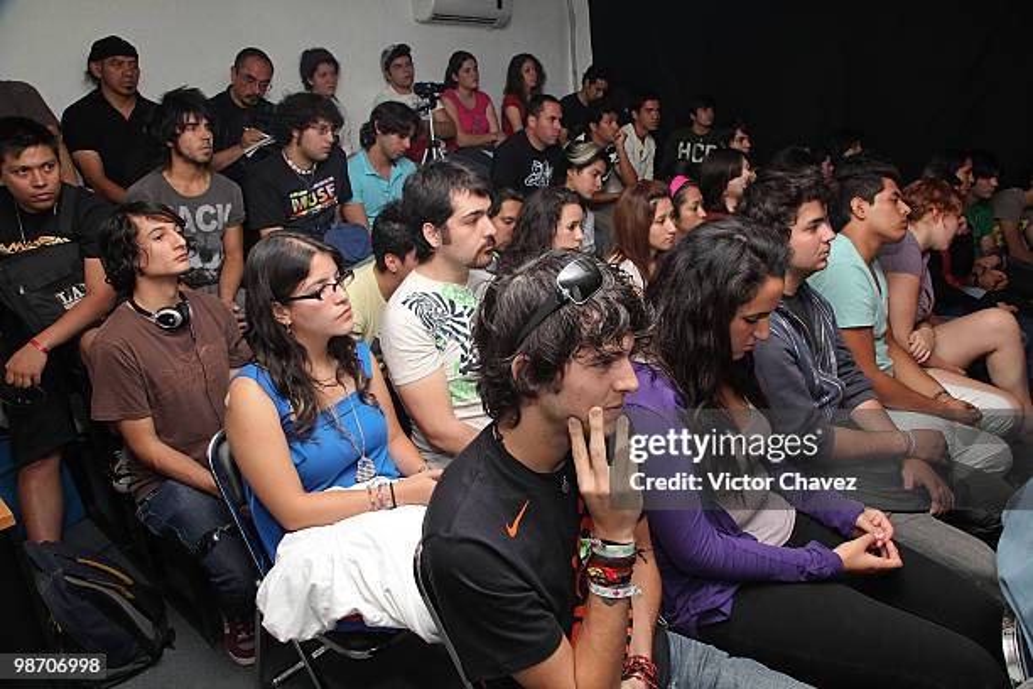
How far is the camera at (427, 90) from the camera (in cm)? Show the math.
Edges: (413, 88), (444, 89)
Real span ≈ 18.1 cm
Apparent span = sqrt((444 - 413)^2 + (89 - 88)^2) = 31 px
Focal length ≈ 810 px
Distance = focal length * real span / apparent span = 810 * 18.1 / 31 = 472.9 cm
